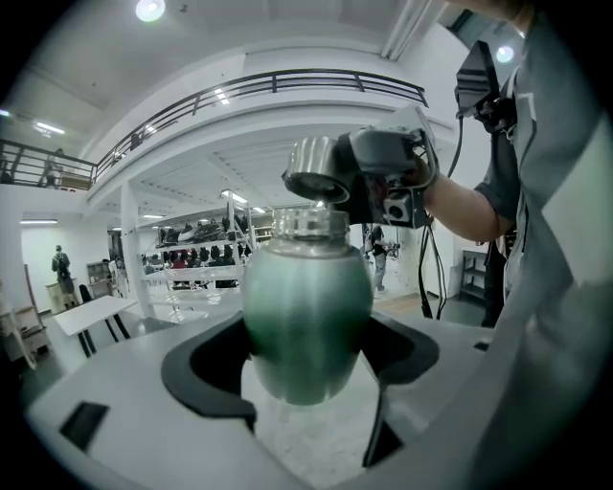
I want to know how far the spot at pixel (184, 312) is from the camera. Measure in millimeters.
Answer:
2140mm
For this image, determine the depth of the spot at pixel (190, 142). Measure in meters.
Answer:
1.339m
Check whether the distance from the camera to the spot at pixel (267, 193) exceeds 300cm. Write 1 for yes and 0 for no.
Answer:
1
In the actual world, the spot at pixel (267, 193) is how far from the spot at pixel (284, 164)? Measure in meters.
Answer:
2.156m
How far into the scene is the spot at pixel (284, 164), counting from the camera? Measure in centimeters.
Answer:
281.8cm
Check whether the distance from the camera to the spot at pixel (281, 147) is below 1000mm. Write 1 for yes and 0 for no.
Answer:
0
